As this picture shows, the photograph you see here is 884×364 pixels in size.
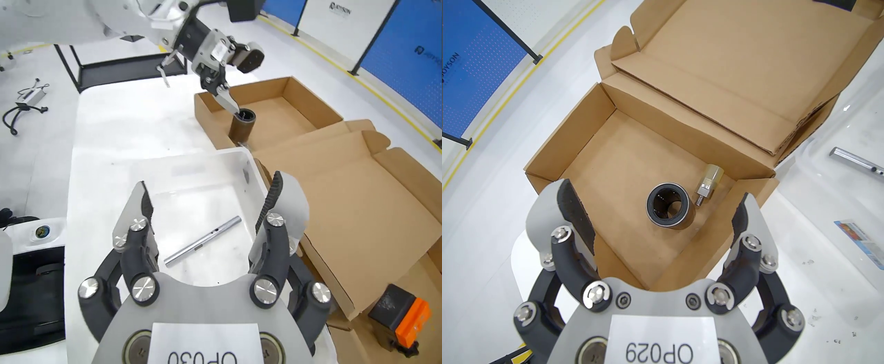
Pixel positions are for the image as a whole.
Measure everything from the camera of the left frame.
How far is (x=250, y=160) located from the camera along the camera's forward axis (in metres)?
0.282

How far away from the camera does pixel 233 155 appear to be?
0.996 ft

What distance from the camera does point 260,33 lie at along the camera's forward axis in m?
2.671

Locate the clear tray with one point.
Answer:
[192,159]

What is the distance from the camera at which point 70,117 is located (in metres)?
1.502

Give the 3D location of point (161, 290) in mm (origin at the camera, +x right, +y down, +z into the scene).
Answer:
(-18, 40, 62)

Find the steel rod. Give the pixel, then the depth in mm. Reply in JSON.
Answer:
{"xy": [202, 241], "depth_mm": 292}

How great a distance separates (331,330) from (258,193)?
0.206 metres

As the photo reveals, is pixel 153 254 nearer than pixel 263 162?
Yes

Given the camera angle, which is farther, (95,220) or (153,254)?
(95,220)

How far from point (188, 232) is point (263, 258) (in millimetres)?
246

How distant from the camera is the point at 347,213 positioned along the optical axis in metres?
0.281

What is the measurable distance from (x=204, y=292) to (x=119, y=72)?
177.0 centimetres

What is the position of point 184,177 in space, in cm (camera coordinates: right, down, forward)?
(-5.1, -0.5, 32.5)

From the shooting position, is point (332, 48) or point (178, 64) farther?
point (332, 48)

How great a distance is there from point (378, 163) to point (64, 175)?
164.9 cm

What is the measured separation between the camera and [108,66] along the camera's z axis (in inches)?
56.21

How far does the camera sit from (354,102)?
1719mm

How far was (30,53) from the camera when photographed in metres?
2.262
